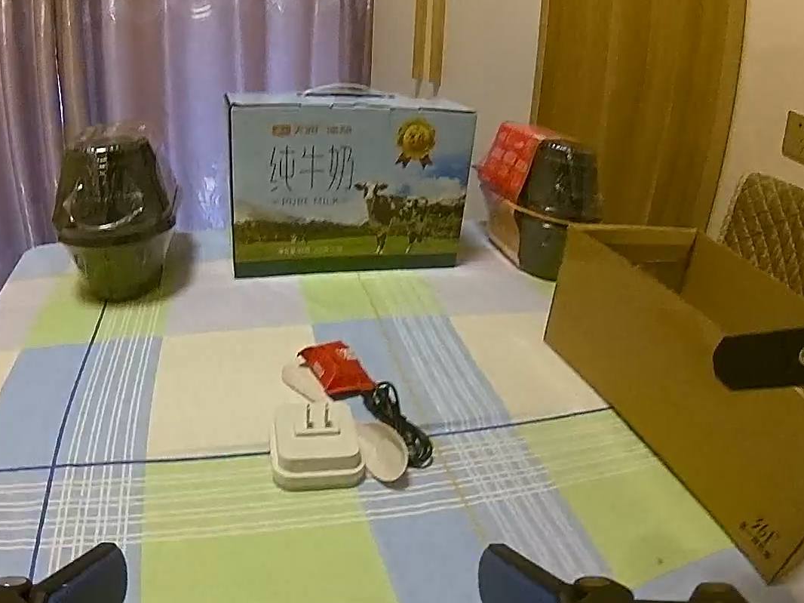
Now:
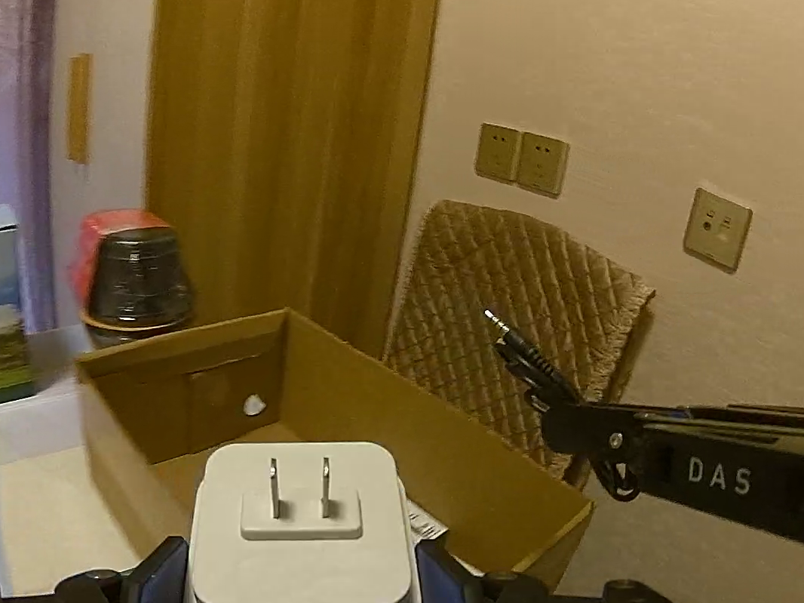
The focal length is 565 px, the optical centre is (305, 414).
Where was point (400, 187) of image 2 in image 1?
[716, 155]
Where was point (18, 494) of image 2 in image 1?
[480, 339]
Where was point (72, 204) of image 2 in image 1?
hidden
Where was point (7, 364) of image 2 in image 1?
[442, 233]
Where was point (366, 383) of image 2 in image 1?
[765, 295]
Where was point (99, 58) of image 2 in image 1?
out of view
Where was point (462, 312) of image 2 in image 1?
[770, 273]
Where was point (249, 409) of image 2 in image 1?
hidden
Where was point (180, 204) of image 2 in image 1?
[560, 132]
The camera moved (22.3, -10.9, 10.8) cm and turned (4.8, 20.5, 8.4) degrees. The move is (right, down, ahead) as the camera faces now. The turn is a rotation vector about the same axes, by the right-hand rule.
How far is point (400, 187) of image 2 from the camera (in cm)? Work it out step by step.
Same point in image 1: (716, 155)
Lens distortion: too large to triangulate
Depth ≈ 96.1 cm
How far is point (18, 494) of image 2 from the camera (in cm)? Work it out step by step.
Same point in image 1: (480, 339)
Lens distortion: too large to triangulate
Depth ≈ 45.8 cm
